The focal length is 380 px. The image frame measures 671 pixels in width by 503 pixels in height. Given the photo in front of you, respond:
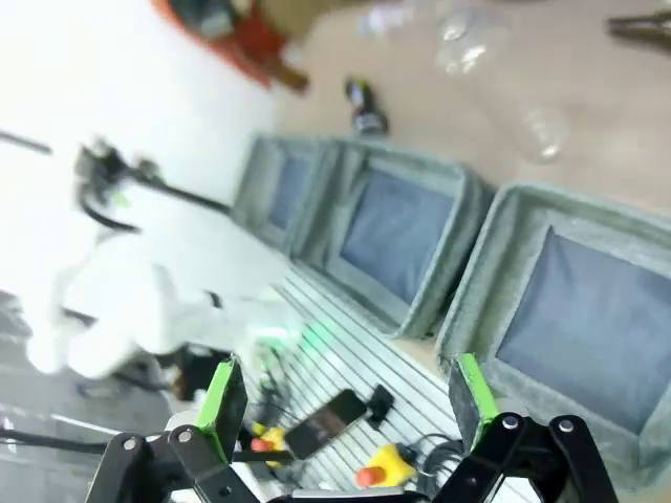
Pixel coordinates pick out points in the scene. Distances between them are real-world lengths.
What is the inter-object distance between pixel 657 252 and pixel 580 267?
93mm

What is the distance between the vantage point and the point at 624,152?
0.333m

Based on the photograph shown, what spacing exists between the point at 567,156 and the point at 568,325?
0.201 metres

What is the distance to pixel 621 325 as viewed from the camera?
0.303 m

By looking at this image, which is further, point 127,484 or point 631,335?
point 631,335

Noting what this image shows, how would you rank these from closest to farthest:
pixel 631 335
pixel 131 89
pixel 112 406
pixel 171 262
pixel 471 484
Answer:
pixel 471 484, pixel 631 335, pixel 131 89, pixel 171 262, pixel 112 406

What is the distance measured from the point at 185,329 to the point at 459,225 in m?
0.699

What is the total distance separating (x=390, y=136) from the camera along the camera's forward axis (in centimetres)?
64.1

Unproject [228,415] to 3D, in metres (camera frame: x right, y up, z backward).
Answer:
(-0.037, -0.053, -0.119)

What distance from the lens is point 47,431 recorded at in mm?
2358

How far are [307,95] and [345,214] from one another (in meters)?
0.416

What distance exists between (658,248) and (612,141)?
14.3 centimetres

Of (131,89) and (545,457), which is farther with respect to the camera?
(131,89)

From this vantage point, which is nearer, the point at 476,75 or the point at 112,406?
the point at 476,75

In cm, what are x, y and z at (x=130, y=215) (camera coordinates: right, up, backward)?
(-78.3, 16.7, -129.9)

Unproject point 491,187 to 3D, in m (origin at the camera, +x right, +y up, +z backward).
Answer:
(0.199, 0.093, -0.457)

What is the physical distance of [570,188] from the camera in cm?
38.5

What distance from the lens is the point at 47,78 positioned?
89.1 cm

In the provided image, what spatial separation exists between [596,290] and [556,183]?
140mm

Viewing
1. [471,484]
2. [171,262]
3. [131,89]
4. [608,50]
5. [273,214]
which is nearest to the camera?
[471,484]

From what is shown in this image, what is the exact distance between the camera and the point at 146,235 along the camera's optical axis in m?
1.367

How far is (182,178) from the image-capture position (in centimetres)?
131.5

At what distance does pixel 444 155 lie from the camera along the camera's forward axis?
0.541m
